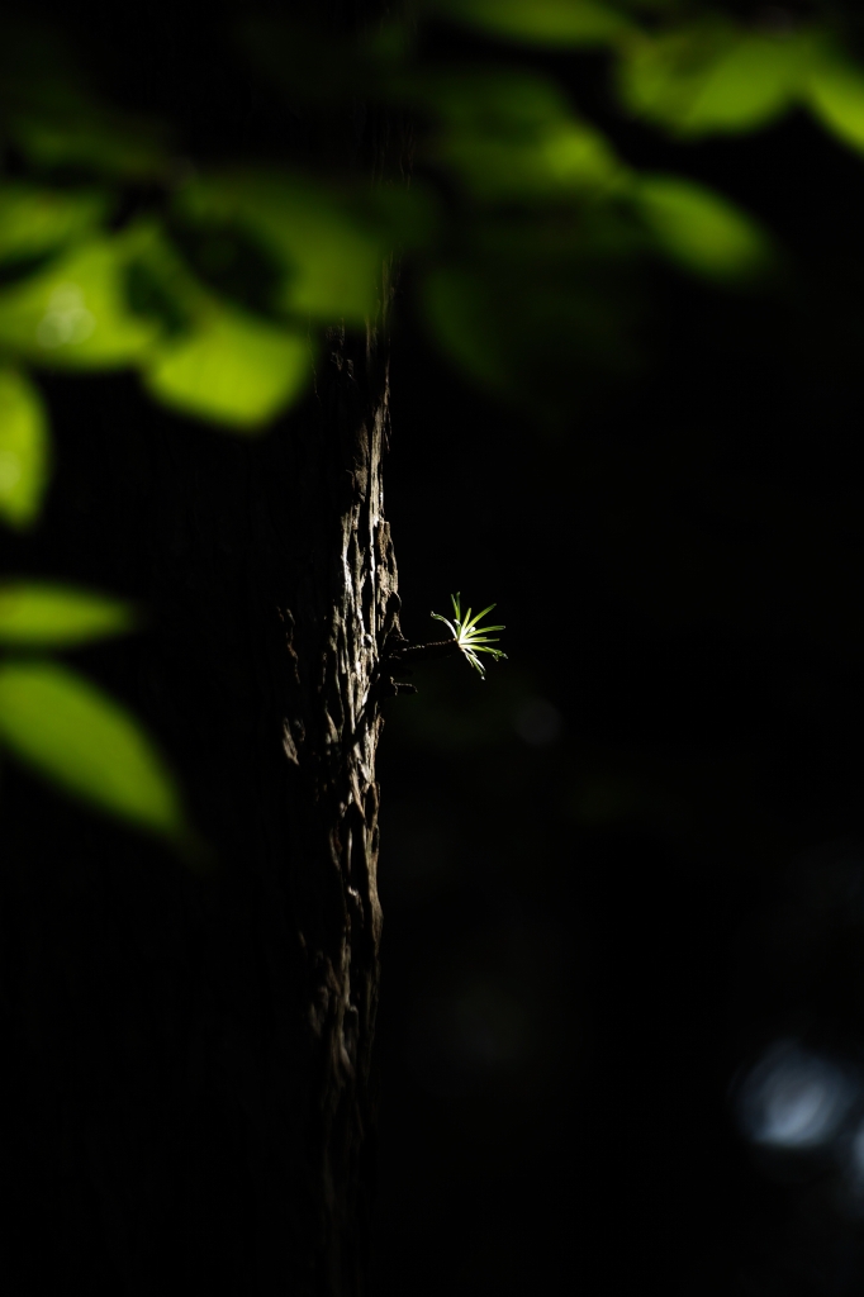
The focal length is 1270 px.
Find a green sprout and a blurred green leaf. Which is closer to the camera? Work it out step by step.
Green sprout: at (471, 633), depth ~ 83.5 cm
Blurred green leaf: at (295, 238), depth ~ 36.9 cm
Comparison: 36.9 < 83.5
Closer: blurred green leaf
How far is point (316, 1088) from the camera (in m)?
0.697
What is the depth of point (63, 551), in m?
0.685
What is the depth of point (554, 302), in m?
0.374
